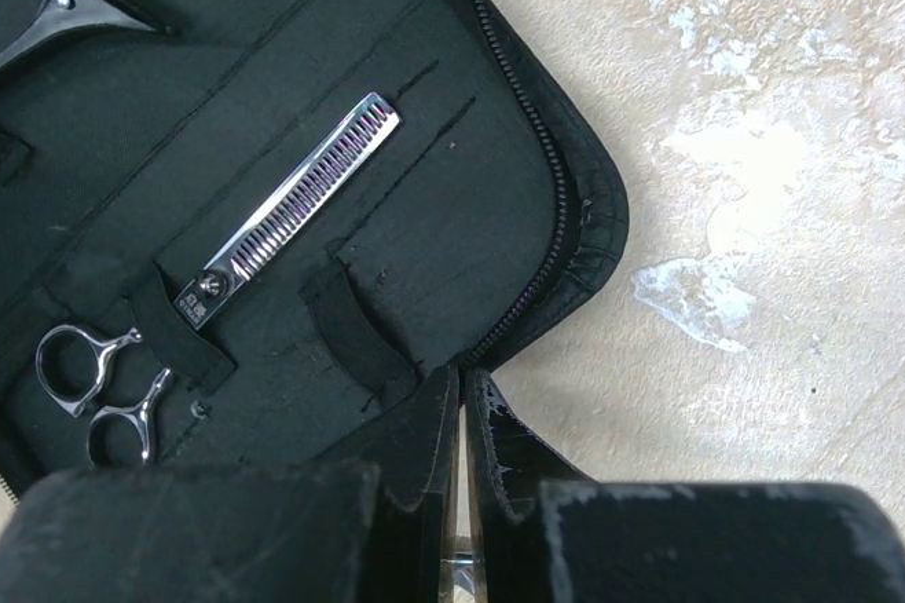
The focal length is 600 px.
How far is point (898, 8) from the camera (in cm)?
13.6
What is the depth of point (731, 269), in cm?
15.3
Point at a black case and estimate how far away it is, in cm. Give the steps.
Location: (458, 248)
Opposite edges: (76, 42), (373, 416)
Span in pixels = √((373 − 76)² + (416 − 42)²) = 478 px
Actual span ≈ 13.7 cm
Distance = focal length × actual span / span in pixels = 600 × 13.7 / 478 = 17.2 cm
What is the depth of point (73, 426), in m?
0.19
